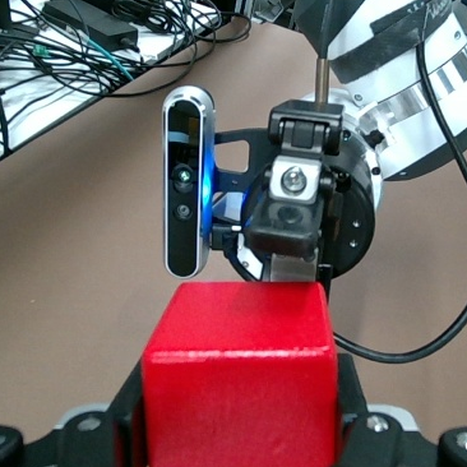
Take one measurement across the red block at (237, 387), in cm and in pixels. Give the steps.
Real size ≈ 4.6 cm
Edge pixels: (144, 387), (336, 387)
Size in the image = 336 − 144 = 192 px
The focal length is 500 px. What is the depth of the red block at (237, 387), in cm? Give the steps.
Distance from the camera = focal length × real size ÷ size in the image = 500 × 4.6 ÷ 192 = 12.0 cm
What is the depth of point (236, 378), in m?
0.12
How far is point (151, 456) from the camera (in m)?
0.12
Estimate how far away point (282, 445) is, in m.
0.12
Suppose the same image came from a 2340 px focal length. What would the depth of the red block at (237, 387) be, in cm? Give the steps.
Distance from the camera = focal length × real size ÷ size in the image = 2340 × 4.6 ÷ 192 = 56.1 cm
